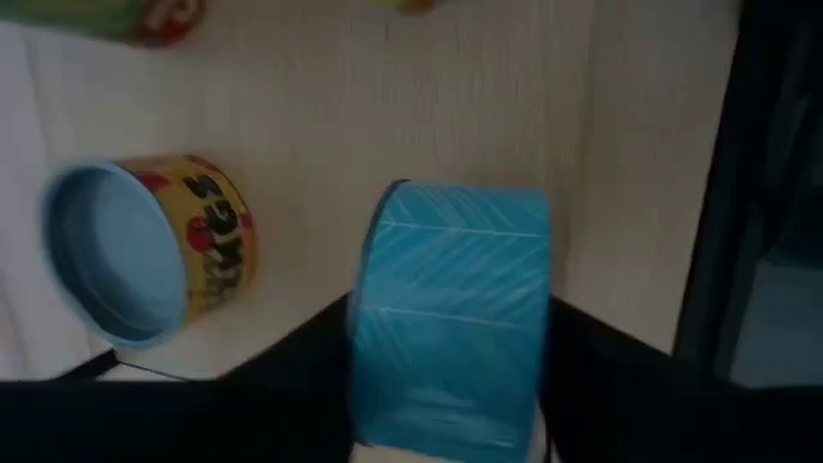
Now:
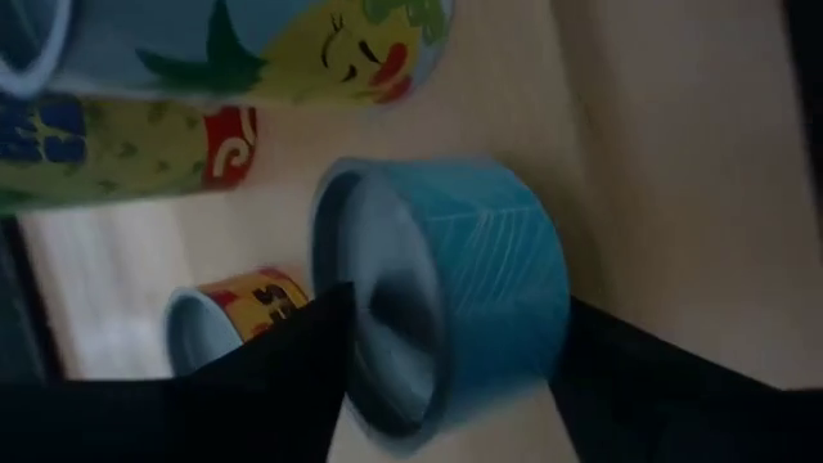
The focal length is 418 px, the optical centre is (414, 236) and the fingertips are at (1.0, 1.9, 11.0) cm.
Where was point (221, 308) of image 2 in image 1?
[150, 191]
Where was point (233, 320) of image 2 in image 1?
[164, 207]
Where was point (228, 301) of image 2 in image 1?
[158, 186]
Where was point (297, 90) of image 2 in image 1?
out of view
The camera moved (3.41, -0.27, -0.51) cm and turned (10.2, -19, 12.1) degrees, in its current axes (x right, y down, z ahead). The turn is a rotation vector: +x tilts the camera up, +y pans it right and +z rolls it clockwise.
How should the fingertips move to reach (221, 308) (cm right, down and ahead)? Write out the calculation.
Match in image 1: (150, 191)
Lens distortion: small
Without the rotation = (150, 191) rotated by (-10.2, 19, -12.1) degrees = (318, 303)
Shift in x = 318 - 221 = 97 px
Pixels from centre = 318 - 414 = -96 px
Depth = (focal length * move right - pixels from centre * move ahead) / shift = (418 * 3.41 - (-96) * (-0.51)) / 97 = (1425.38 - 48.96) / 97 = 1376.42 / 97 = 14.2 cm
Right of the camera = (x - centre x) * depth / focal length = (221 - 414) * 14.2 / 418 = -6.6 cm
Down from the camera = (y - centre y) * depth / focal length = (308 - 236) * 14.2 / 418 = 2.4 cm
Offset = (right, down, depth) - fingertips = (-6.6, 2.4, 14.2) - (1.0, 1.9, 11.0) = (-7.6, 0.5, 3.2) cm
Would closing now pinch that exact spot? no
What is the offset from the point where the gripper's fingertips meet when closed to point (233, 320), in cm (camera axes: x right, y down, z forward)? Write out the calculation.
Match in image 1: (164, 207)
Lens distortion: small
Without the rotation = (164, 207) rotated by (-10.2, 19, -12.1) degrees = (331, 314)
Shift in x = 331 - 233 = 98 px
Pixels from centre = 331 - 414 = -83 px
Depth = (focal length * move right - pixels from centre * move ahead) / shift = (418 * 3.41 - (-83) * (-0.51)) / 98 = (1425.38 - 42.33) / 98 = 1383.05 / 98 = 14.1 cm
Right of the camera = (x - centre x) * depth / focal length = (233 - 414) * 14.1 / 418 = -6.1 cm
Down from the camera = (y - centre y) * depth / focal length = (320 - 236) * 14.1 / 418 = 2.8 cm
Offset = (right, down, depth) - fingertips = (-6.1, 2.8, 14.1) - (1.0, 1.9, 11.0) = (-7.1, 0.9, 3.1) cm
Would closing now pinch that exact spot? no
